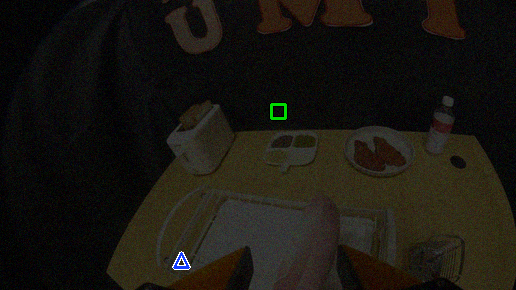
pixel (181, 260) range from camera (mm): 363
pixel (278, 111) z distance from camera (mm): 713
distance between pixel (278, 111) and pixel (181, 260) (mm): 609
